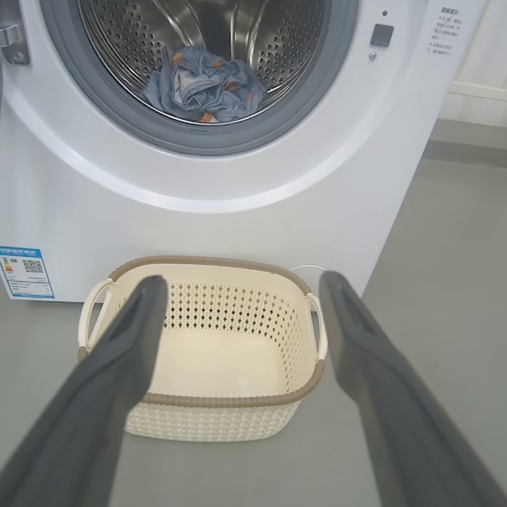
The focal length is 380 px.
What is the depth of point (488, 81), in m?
1.301
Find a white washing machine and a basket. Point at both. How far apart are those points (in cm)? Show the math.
White washing machine: at (126, 182), depth ≈ 48.3 cm
Basket: at (238, 371), depth ≈ 56.2 cm
Offset across the image ≈ 30.5 cm
Depth offset = 56.2 − 48.3 = 7.9 cm
Total distance = √(offset across the image² + depth offset²) = √(30.5² + 7.9²) = 31.5 cm
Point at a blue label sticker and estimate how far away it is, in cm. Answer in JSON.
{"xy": [22, 262], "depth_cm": 53.6}
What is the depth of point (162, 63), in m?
0.572
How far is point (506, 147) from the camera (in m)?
1.350
